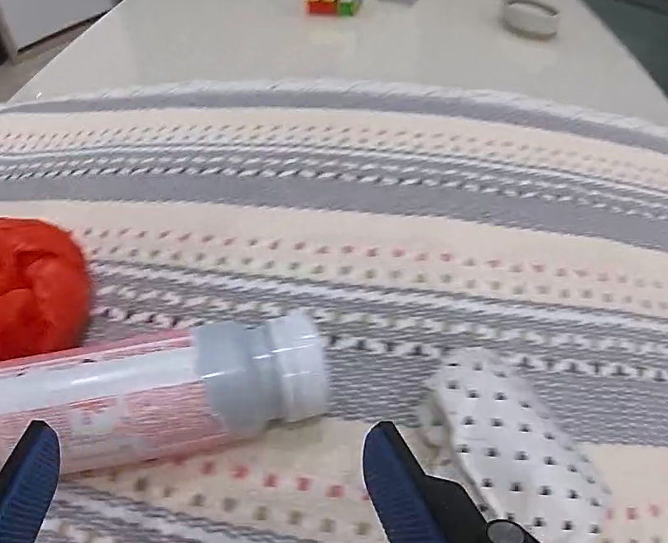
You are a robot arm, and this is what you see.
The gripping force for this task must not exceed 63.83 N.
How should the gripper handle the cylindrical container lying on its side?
It should close gently across the middle of the cylindrical body, as the container could roll if it is nudged.
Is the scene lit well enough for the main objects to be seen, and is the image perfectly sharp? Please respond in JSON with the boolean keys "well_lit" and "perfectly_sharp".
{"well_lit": true, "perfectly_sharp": false}
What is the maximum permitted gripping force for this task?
63.83 N
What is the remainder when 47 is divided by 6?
The remainder is 5, since 6 multiplied by 7 equals 42.
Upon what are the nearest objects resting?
A patterned, striped woven cloth
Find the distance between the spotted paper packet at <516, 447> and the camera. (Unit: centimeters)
About 16.3 cm
